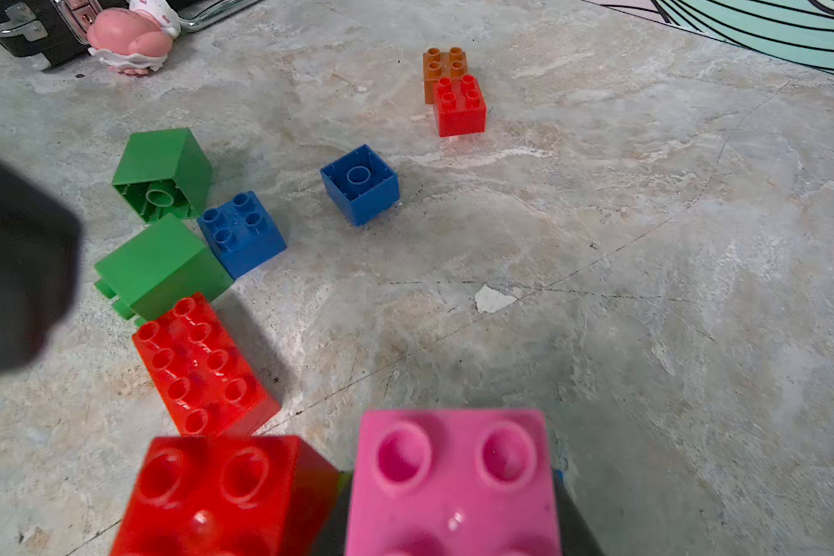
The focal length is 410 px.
(1) how far is the orange brick at pixel <444, 64> in front of gripper along the direction its pointing
In m, please. Just the number.
Solution: 0.262
(2) In the image from the wrist camera, what shift lines the gripper up on the orange brick at pixel <444, 64>, in m? Just the number. Positive means right and down.
Solution: [-0.002, -0.064]
(3) How far off is the pink brick at pixel <452, 509> from the hand's fingertips, in m? Just the number.
Solution: 0.037
(4) Is the separation between the long red brick at pixel <199, 365> and the tool tip below 0.07m? (yes/no)
Solution: no
